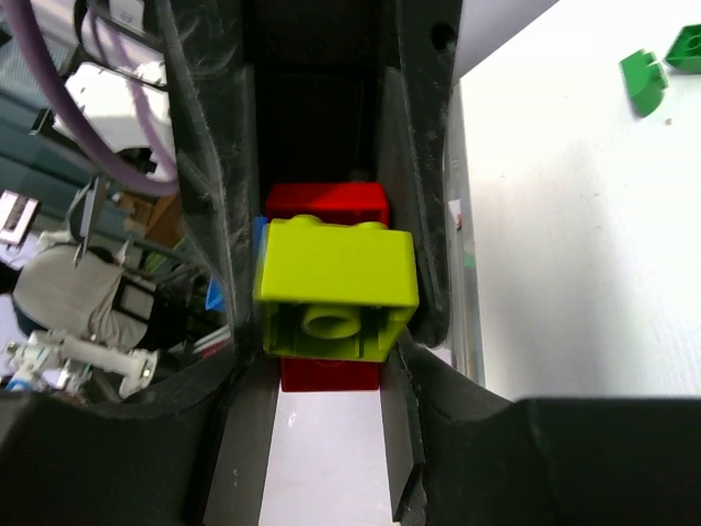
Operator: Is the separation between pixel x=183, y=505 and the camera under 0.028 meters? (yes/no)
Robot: no
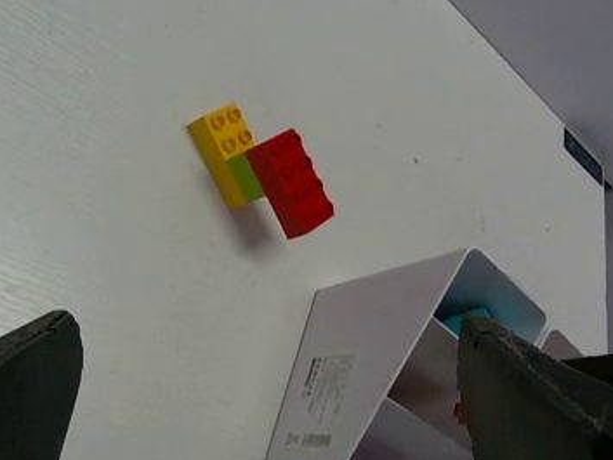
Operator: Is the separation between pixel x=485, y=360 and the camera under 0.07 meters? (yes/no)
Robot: no
